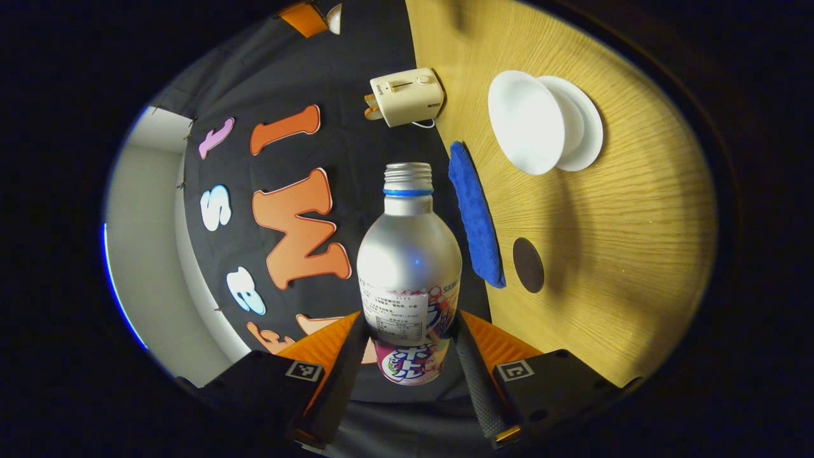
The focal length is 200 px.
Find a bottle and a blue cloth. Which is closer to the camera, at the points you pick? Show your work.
Bottle: pixel (408, 261), depth ~ 9.6 cm
Blue cloth: pixel (481, 237), depth ~ 41.6 cm
Comparison: 9.6 < 41.6
Answer: bottle
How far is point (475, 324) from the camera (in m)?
0.117
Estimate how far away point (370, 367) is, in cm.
60.0
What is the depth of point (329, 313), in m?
0.601
